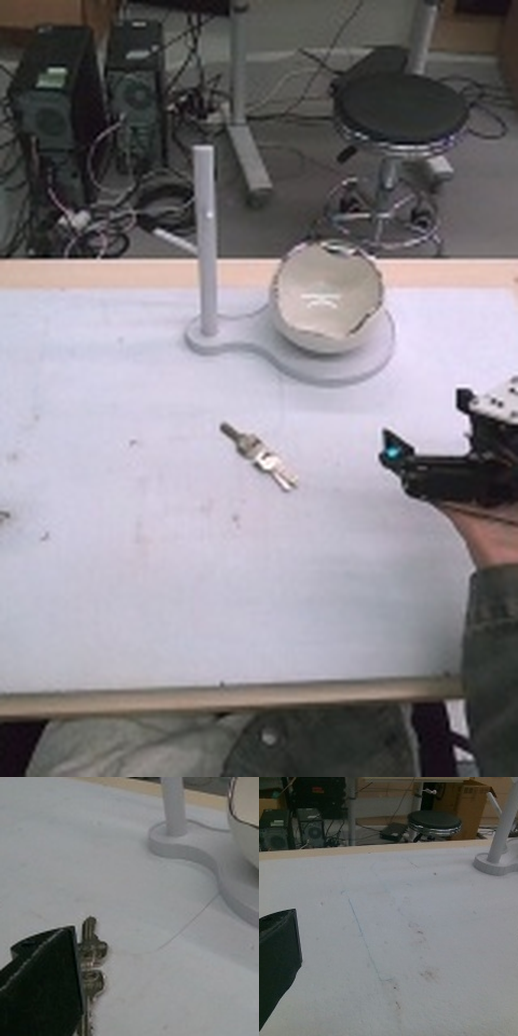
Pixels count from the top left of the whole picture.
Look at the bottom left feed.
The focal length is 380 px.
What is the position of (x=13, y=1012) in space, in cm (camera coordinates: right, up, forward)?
(-2.0, -1.9, 7.3)

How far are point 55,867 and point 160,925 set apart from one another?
0.462 ft

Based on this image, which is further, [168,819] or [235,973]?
[168,819]

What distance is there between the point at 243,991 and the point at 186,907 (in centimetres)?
9.8

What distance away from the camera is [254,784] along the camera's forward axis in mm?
305

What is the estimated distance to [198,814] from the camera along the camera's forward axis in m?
0.433

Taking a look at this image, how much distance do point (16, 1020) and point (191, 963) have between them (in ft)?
0.637

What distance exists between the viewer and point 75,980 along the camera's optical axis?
0.096 meters

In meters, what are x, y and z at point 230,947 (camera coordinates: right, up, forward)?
(0.071, -0.029, 0.262)

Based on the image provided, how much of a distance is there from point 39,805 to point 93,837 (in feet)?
0.432

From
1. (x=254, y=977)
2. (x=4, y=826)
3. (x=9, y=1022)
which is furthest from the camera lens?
(x=4, y=826)

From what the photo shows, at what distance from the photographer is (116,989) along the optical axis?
25.1cm

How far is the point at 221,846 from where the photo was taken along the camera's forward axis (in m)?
0.351

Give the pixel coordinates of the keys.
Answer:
(90, 970)

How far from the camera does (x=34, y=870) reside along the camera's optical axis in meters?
0.392

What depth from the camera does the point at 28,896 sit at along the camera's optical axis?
35.6 centimetres

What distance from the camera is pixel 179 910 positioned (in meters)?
0.304

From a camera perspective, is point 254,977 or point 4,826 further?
point 4,826
